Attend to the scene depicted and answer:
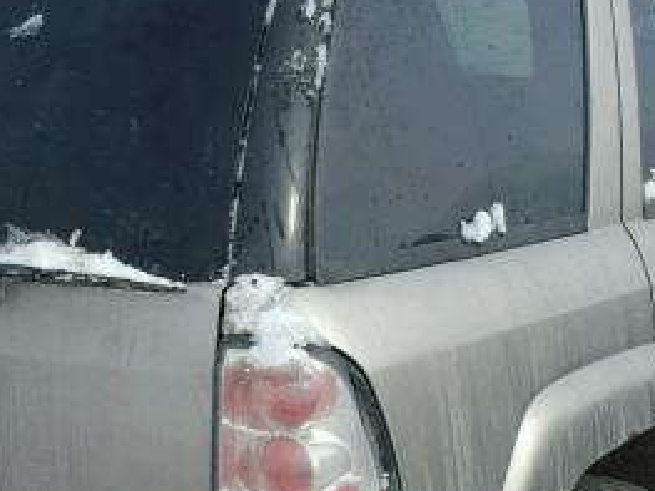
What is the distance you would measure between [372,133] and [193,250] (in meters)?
0.37

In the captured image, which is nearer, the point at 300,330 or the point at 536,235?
the point at 300,330

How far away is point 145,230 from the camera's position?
7.29 ft

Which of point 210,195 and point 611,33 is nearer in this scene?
point 210,195

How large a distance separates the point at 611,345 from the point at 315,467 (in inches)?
33.5

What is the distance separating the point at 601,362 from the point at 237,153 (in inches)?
34.3

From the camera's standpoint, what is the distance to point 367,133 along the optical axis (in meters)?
2.35

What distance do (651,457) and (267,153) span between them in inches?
52.9

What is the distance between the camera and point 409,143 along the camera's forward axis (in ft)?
7.95

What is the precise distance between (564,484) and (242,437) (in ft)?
2.36

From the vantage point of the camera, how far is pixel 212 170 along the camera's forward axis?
7.30 feet

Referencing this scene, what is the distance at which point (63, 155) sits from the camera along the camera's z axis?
2.33 metres

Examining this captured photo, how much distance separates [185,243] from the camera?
219 cm

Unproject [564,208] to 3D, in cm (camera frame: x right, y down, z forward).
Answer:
(44, -7, 275)

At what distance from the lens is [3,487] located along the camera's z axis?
7.48 ft

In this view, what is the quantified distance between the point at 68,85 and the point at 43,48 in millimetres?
108

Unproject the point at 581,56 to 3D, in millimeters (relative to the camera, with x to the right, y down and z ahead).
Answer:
(492, -365, 2902)

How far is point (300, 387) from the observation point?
2.10 metres

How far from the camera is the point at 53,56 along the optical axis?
2432mm

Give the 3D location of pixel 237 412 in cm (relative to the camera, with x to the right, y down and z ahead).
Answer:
(-13, 24, 210)
